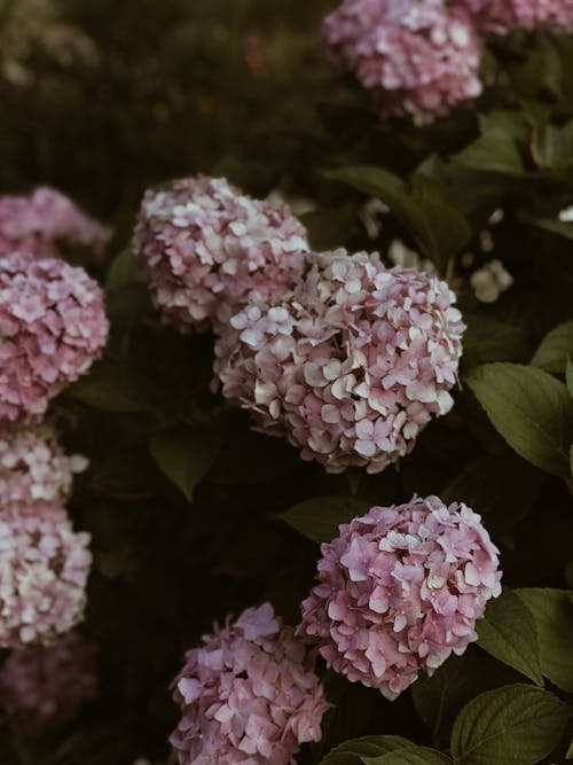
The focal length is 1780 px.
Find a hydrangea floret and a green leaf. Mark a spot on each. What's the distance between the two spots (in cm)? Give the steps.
Hydrangea floret: at (346, 360), depth ≈ 113.6 cm
Green leaf: at (413, 210), depth ≈ 131.6 cm
Difference in the image plane ≈ 12.6 cm
Depth difference = 131.6 − 113.6 = 18.0 cm
Straight-line distance = √(difference in the image plane² + depth difference²) = √(12.6² + 18.0²) = 22.0 cm
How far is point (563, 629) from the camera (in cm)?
114.6
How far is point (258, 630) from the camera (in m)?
1.153
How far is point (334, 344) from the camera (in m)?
1.157
